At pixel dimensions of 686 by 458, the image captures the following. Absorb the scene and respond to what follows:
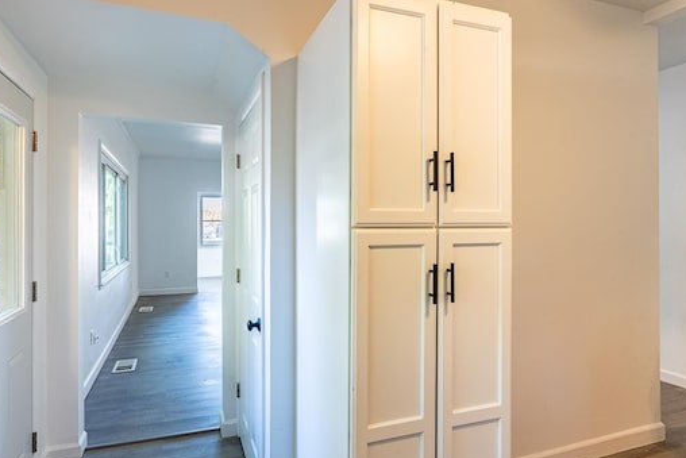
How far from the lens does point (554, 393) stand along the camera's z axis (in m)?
2.45

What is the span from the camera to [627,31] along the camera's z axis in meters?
2.69

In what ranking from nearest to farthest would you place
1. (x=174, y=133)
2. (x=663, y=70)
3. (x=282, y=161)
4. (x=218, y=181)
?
(x=282, y=161) → (x=663, y=70) → (x=174, y=133) → (x=218, y=181)

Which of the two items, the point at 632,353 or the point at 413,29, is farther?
the point at 632,353

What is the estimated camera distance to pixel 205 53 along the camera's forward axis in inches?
89.2

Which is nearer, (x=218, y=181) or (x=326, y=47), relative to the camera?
(x=326, y=47)

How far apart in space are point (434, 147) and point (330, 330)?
2.35 ft

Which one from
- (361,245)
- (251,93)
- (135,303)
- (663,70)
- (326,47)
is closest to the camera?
(361,245)

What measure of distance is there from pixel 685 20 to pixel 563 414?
8.98ft

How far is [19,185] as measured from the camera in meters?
2.30

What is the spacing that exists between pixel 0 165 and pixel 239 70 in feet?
3.88

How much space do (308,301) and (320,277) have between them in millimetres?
205

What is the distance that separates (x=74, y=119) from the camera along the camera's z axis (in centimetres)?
269

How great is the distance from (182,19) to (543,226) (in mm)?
2100

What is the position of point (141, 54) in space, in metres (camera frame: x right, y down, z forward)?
(-1.02, -0.88, 2.32)

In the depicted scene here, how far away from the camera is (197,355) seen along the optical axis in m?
4.79

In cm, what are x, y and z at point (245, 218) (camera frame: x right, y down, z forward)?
(-63, -7, 286)

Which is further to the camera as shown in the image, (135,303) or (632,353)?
(135,303)

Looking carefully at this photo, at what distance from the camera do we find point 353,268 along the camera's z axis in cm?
134

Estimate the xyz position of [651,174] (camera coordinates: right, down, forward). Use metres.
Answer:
(2.02, -0.35, 2.74)

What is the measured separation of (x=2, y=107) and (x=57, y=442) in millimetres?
1931

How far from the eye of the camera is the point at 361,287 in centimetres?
133

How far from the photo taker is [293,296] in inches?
78.4
